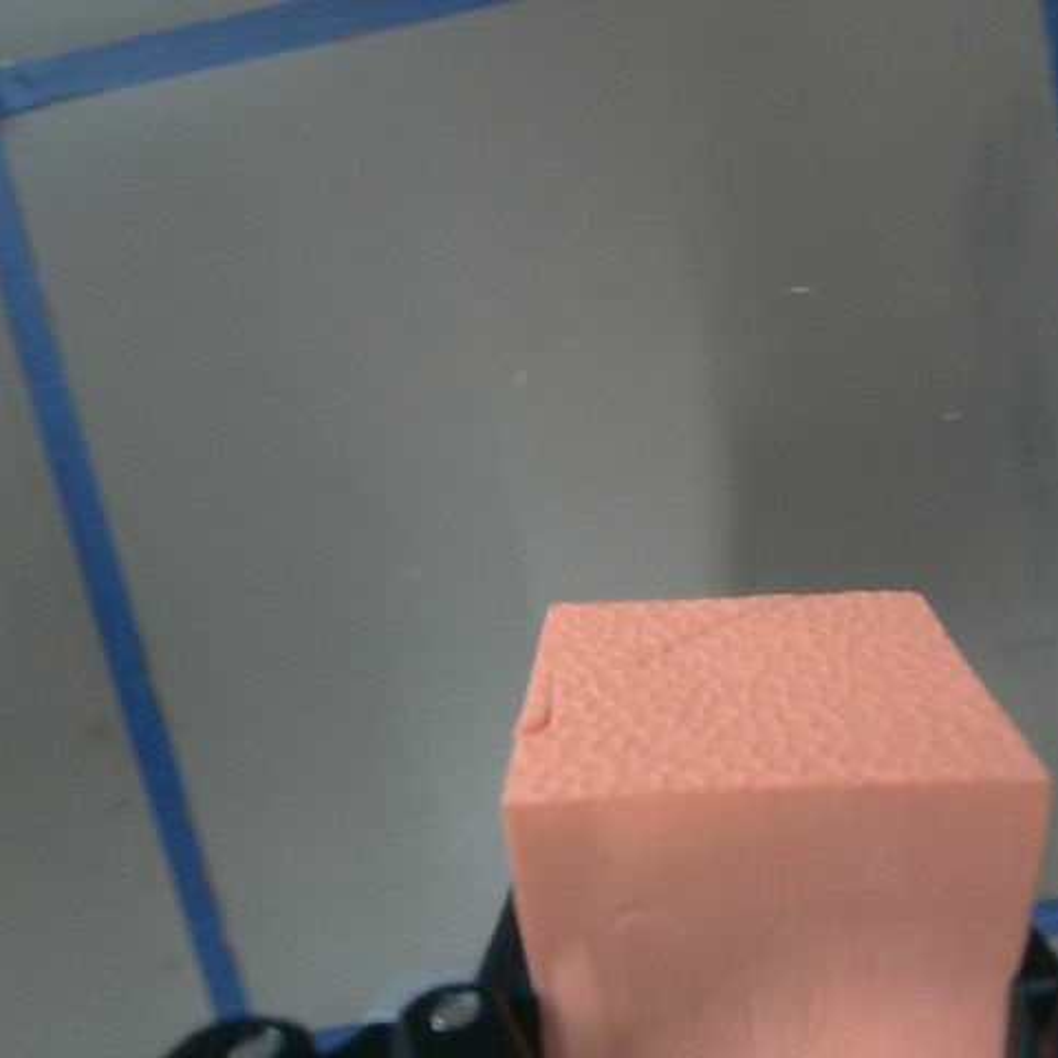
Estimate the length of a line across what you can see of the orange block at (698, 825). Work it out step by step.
Actual span: about 5.5 cm
Edge pixels: (508, 825), (1045, 825)
Span in pixels = 1045 - 508 = 537 px
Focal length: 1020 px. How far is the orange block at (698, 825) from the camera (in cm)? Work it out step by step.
Depth = focal length * actual span / span in pixels = 1020 * 5.5 / 537 = 10.4 cm
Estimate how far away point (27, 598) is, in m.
0.24
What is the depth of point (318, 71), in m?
0.22
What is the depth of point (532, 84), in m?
0.22
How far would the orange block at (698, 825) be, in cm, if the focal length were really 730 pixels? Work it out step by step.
Depth = focal length * actual span / span in pixels = 730 * 5.5 / 537 = 7.5 cm
